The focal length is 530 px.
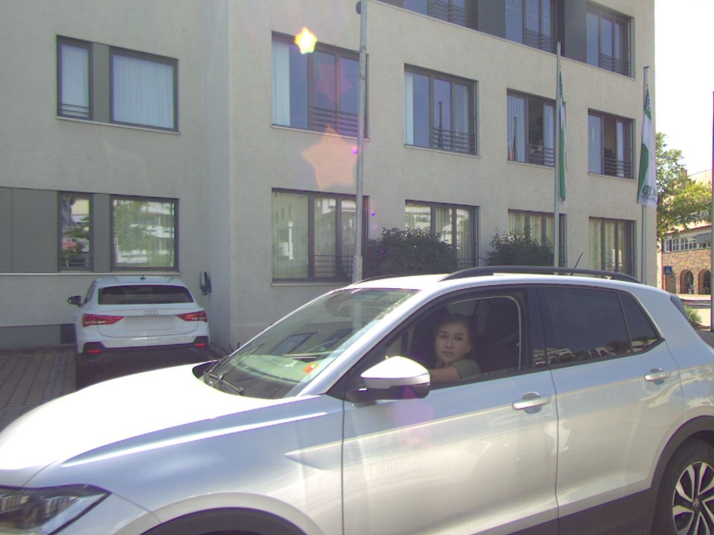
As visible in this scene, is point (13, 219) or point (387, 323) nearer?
point (387, 323)

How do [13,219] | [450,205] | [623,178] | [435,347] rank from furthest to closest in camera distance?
[623,178] → [450,205] → [13,219] → [435,347]

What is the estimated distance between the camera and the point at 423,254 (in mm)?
10815

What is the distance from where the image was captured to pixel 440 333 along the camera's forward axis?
352 cm

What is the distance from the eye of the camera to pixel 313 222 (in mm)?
12330

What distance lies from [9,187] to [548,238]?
41.1 feet

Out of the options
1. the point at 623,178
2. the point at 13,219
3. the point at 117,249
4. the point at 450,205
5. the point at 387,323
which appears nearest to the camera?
the point at 387,323

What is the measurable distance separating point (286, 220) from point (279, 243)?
0.51 meters

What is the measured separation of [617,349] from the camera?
2.59 m

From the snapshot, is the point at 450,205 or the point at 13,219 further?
the point at 450,205

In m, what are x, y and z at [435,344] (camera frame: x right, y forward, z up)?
(0.54, 3.55, -0.51)

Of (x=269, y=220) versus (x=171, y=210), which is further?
(x=171, y=210)

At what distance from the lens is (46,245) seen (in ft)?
38.8

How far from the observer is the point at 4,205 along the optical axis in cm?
1149

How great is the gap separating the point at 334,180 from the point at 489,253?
13.4 feet

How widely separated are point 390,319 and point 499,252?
10773 millimetres

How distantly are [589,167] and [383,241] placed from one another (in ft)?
30.4

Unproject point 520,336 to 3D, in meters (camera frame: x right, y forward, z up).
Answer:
(0.86, 2.69, -0.35)

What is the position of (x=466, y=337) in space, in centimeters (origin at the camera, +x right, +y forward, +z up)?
(58, 275, -36)

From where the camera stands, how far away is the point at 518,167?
1466cm

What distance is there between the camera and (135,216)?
512 inches

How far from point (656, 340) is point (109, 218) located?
12.5 metres

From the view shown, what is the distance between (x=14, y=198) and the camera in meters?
11.6
